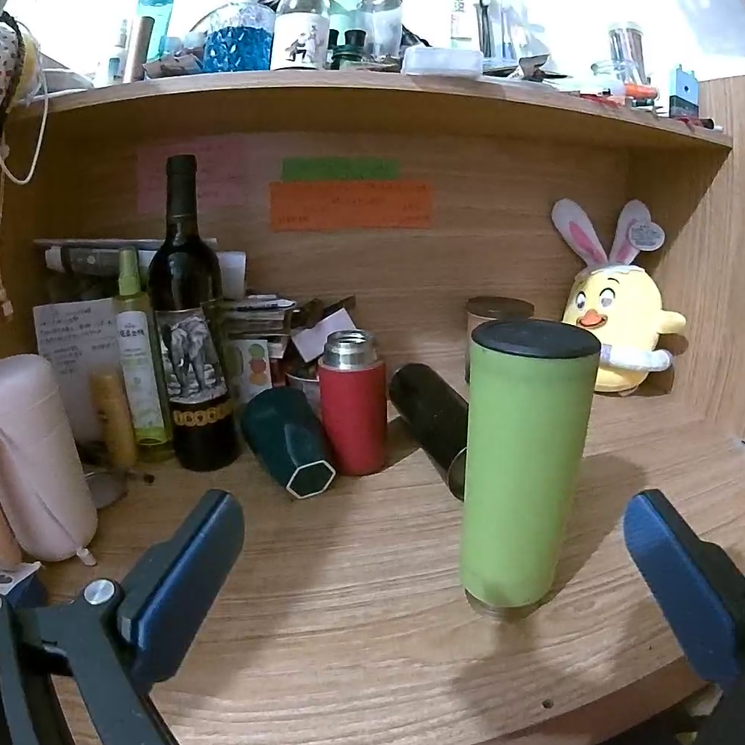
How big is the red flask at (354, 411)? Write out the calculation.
Physical span ≈ 13.3 cm
Edge pixels: (348, 330), (359, 474)
Span in pixels = sqrt((359 - 348)^2 + (474 - 330)^2) = 144 px
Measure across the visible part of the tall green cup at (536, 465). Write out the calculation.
Physical span ≈ 5.8 cm
Edge pixels: (467, 462), (578, 467)
Span in pixels = sqrt((578 - 467)^2 + (467 - 462)^2) = 111 px
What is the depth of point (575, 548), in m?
0.33
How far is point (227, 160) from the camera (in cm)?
48.7
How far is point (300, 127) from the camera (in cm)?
48.0
